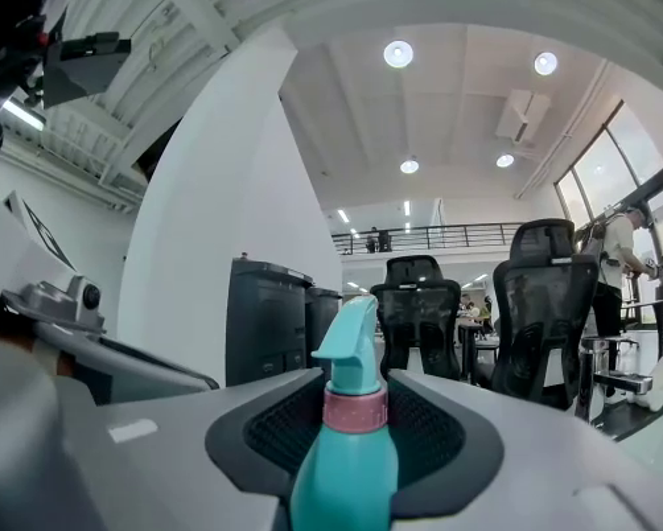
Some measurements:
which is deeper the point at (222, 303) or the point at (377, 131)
point at (377, 131)
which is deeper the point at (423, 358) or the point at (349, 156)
point at (349, 156)
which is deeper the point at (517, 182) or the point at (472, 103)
point at (517, 182)
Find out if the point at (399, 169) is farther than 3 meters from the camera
yes
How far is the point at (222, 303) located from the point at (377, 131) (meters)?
5.89
